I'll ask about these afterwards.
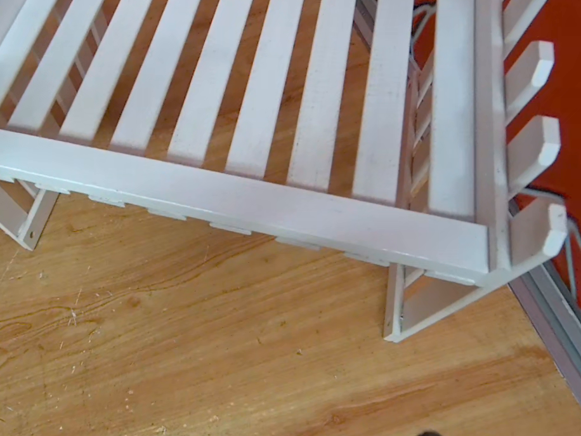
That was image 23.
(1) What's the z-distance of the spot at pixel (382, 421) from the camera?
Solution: 0.294 m.
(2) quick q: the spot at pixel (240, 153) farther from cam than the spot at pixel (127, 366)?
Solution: No.
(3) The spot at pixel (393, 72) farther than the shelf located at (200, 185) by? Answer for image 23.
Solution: 0.060 m.
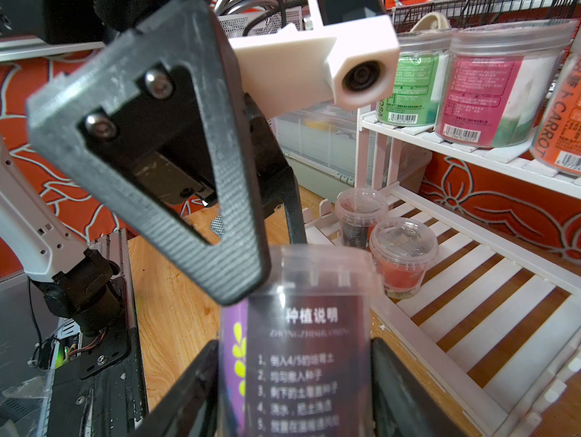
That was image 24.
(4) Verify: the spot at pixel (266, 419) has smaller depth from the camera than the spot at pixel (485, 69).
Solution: Yes.
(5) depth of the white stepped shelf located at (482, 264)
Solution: 0.311 m.
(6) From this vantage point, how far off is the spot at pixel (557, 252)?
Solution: 0.480 m.
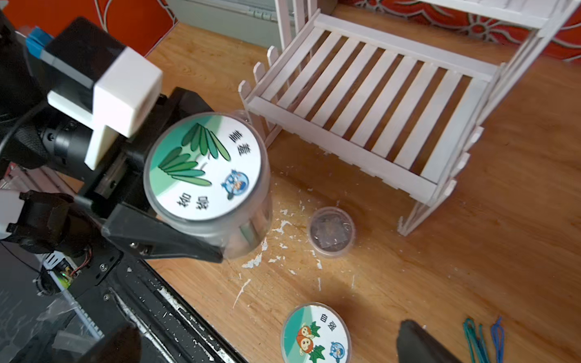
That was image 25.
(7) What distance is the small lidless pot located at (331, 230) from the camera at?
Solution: 0.406 m.
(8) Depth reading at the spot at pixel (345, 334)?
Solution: 0.329 m.
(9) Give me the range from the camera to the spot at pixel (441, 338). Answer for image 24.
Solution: 0.245 m.
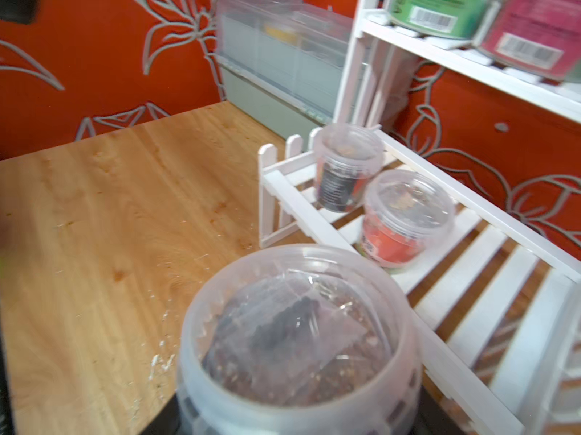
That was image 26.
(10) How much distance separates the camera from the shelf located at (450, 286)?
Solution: 0.216 m.
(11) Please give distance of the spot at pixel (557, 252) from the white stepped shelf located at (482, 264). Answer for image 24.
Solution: 0.334 m.
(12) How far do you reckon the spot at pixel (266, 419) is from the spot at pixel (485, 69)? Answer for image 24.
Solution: 0.279 m.
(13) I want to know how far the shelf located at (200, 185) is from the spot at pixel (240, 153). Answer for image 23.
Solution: 0.035 m.
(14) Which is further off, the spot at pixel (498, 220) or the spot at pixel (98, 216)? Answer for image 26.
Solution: The spot at pixel (98, 216).
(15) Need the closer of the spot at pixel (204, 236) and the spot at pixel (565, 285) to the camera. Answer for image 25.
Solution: The spot at pixel (204, 236).
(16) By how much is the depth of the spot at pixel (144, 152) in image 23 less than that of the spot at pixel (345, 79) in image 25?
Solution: 0.215 m.
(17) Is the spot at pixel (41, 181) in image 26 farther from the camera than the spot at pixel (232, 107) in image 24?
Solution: Yes.
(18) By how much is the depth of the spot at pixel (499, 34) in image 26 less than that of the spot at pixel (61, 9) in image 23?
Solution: 0.120 m.
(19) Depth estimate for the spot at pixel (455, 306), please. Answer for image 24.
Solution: 0.268 m.
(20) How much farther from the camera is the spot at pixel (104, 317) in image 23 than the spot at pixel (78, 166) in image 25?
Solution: 0.107 m.
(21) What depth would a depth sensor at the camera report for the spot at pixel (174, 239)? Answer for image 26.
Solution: 0.384 m.
